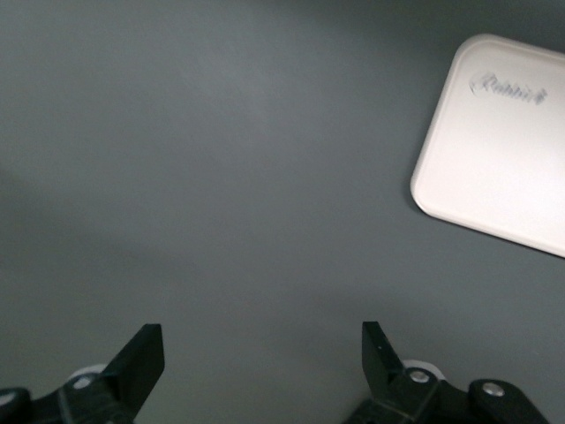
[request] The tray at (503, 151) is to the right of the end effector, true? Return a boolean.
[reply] True
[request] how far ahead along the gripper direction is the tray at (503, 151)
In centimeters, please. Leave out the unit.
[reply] 26.5
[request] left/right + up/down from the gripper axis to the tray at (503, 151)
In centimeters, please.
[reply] right 27.9; up 11.9
